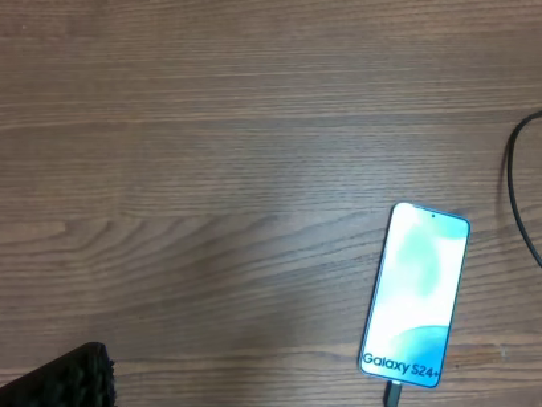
**Question:** The surface at (347, 125): less than 19 centimeters from camera? (yes/no)
**Answer:** No.

**Question:** Let me know the depth of the surface at (65, 62).
**Answer:** Around 42.3 centimeters.

**Question:** Need depth of the surface at (96, 277) from the camera.
**Answer:** Around 39.5 centimeters.

**Question:** So how far away from us is the surface at (159, 206) in this picture?
**Answer:** Around 40.2 centimeters.

**Question:** depth of the surface at (322, 84)
**Answer:** Around 41.5 centimeters.

**Question:** Depth reading at the surface at (343, 199)?
**Answer:** Around 39.9 centimeters.

